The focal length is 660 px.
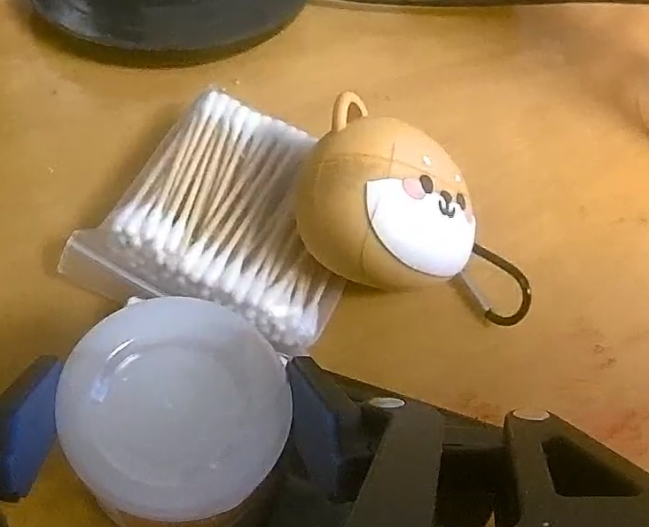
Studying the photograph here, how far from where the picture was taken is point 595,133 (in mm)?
306

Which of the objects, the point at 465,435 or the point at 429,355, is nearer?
the point at 465,435

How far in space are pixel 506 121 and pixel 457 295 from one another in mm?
101

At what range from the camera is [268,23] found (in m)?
0.285

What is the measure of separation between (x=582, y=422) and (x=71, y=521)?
0.178 meters

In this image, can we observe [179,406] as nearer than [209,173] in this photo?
Yes

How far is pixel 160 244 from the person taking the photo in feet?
0.675

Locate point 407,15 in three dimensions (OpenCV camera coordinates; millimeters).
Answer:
(48, -128, 328)

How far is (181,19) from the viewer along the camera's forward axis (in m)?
0.277

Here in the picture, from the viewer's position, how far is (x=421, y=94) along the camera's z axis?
0.297 meters

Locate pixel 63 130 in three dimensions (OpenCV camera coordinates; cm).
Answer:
(-10.7, -5.5, 25.4)

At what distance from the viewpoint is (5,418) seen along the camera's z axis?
10.0 cm

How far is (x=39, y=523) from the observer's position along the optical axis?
176 mm

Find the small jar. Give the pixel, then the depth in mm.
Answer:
(174,419), 135 mm

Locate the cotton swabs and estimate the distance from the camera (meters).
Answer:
(226,207), 0.218 meters

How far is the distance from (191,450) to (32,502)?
0.083 m

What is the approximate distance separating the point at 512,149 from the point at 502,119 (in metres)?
0.018

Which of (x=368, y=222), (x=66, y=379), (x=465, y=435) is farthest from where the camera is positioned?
(x=368, y=222)

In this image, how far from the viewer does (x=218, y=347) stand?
14.5 cm
